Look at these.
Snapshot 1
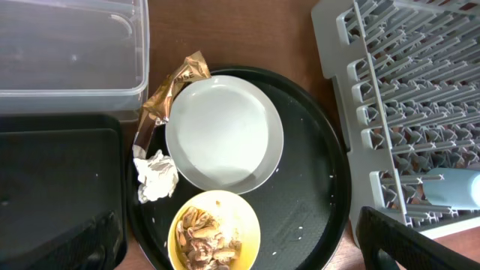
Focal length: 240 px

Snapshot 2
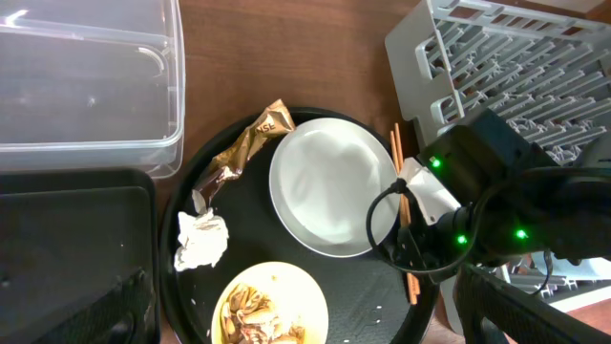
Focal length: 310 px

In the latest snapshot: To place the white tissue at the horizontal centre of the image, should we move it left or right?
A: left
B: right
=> B: right
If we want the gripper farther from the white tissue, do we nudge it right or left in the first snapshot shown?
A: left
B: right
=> B: right
